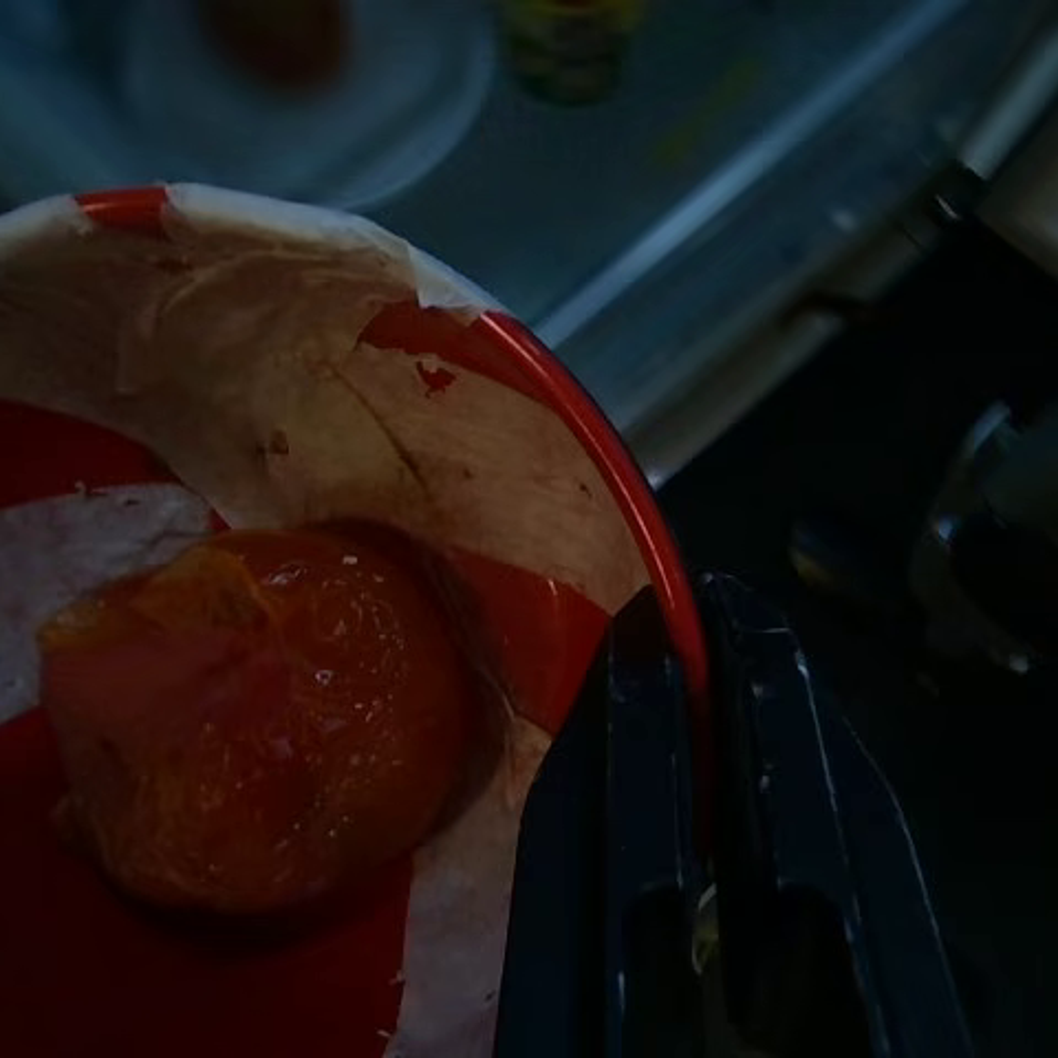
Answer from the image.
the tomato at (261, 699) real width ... 66 mm.
